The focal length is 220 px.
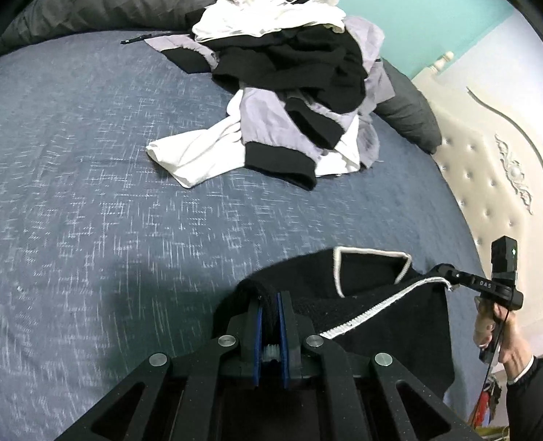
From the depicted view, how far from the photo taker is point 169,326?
129mm

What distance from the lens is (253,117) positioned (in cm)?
25.9

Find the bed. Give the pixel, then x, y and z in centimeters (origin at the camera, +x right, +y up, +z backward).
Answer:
[86,207], at (-14.4, 1.4, -12.9)

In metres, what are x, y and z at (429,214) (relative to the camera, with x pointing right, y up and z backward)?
(0.463, 0.025, -0.538)

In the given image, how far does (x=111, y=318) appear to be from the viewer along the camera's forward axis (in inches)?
4.29

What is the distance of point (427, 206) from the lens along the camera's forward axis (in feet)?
1.84

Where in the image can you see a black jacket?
[377,308]

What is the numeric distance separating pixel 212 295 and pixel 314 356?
0.11 m

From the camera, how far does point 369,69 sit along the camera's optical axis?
1.347 ft

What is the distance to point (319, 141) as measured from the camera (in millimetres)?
293

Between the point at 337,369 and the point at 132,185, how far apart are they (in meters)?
0.19

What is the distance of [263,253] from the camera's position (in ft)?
0.65

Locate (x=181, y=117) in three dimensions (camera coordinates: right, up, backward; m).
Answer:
(-0.103, 0.121, -0.224)

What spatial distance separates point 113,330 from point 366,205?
0.37m

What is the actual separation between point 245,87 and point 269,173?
0.477 ft

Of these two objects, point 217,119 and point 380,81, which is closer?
point 217,119

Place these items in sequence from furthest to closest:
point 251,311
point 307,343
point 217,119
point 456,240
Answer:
1. point 456,240
2. point 217,119
3. point 251,311
4. point 307,343

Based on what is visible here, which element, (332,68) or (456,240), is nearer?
(332,68)

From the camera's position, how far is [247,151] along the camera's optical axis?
24.5 cm
